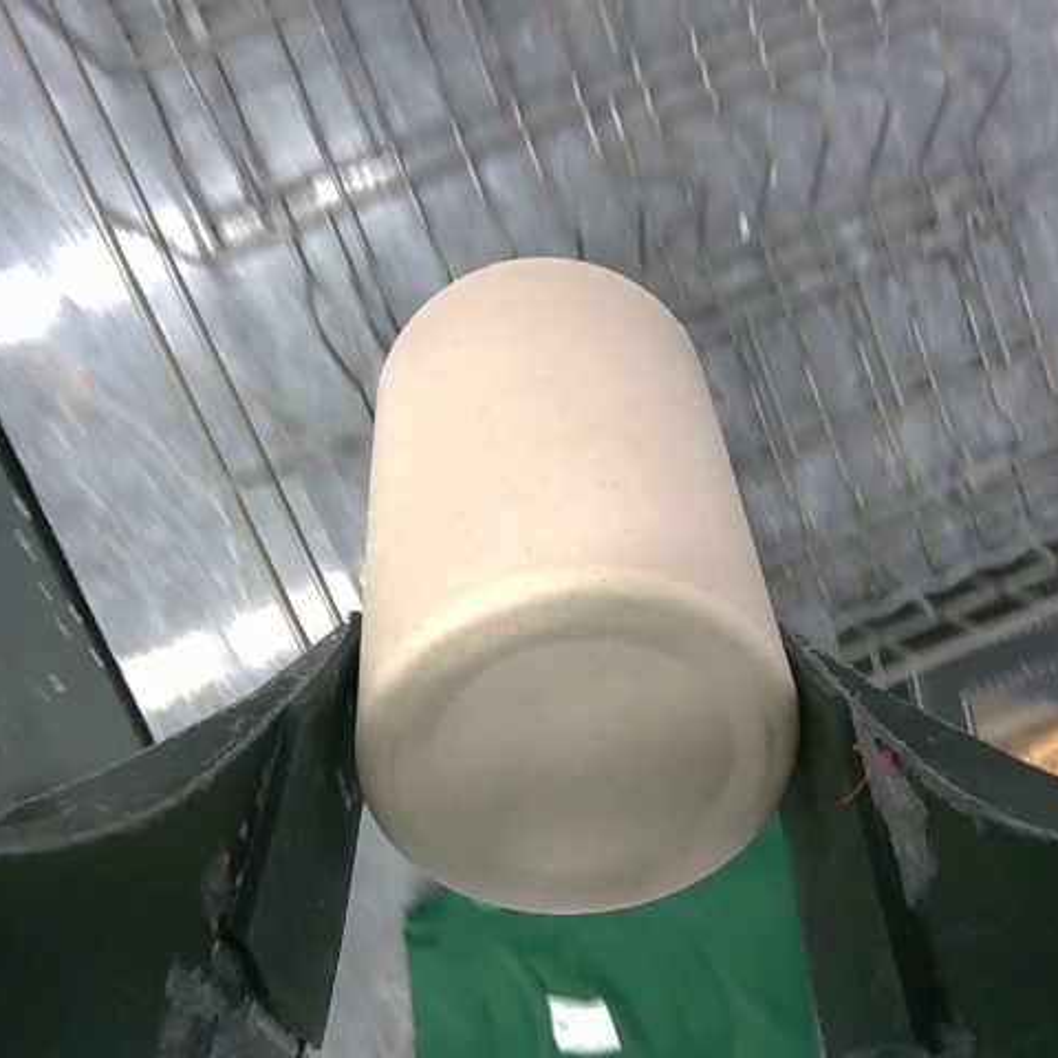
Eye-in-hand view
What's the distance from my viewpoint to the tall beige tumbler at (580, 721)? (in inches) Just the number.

4.7

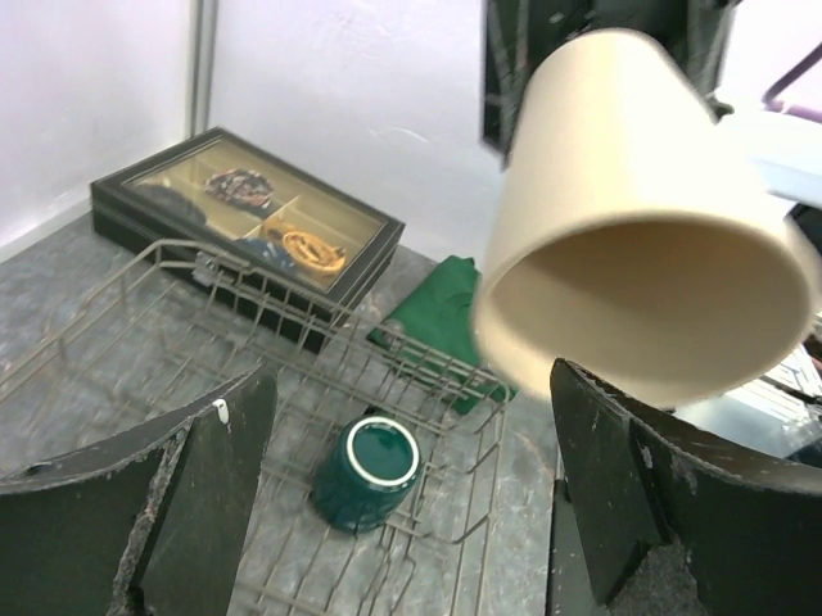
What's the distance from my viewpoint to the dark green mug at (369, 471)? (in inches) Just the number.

17.5

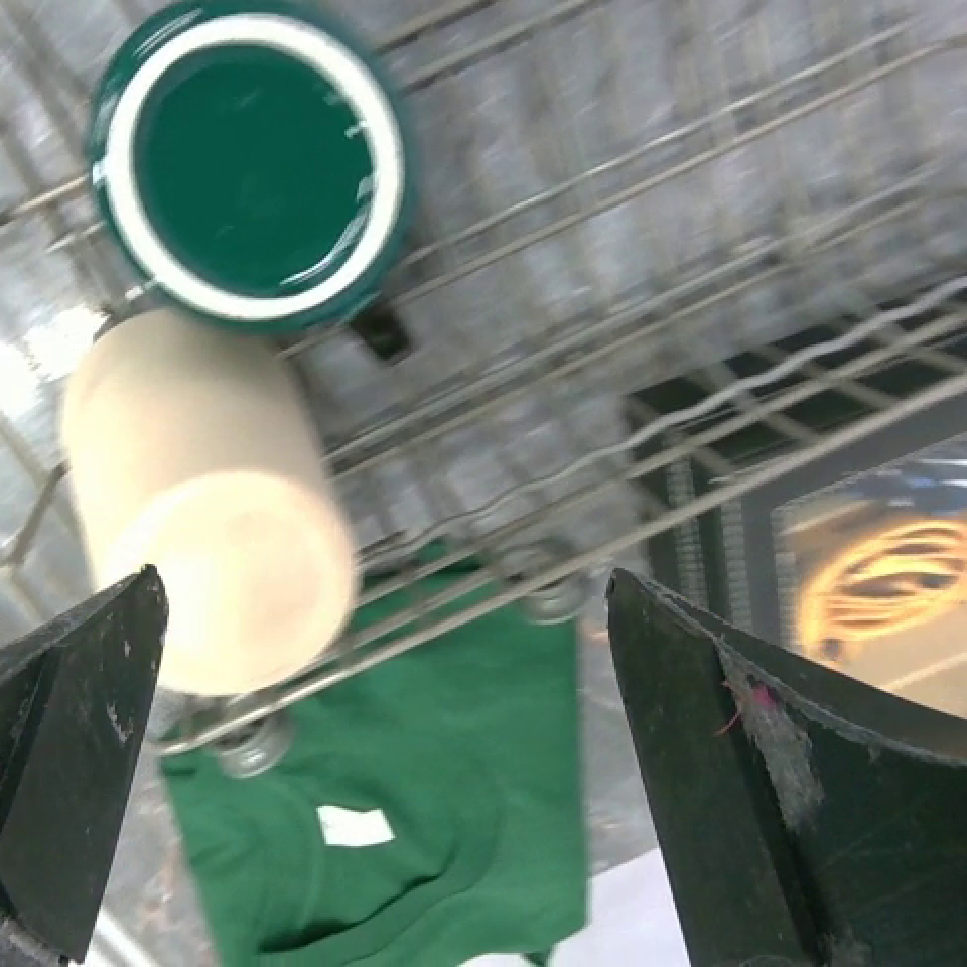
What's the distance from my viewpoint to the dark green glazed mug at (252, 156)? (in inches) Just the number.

7.5

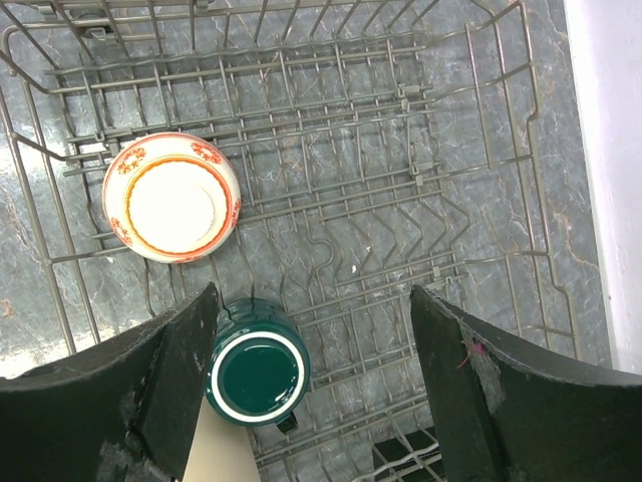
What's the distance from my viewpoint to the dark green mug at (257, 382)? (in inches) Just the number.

11.5

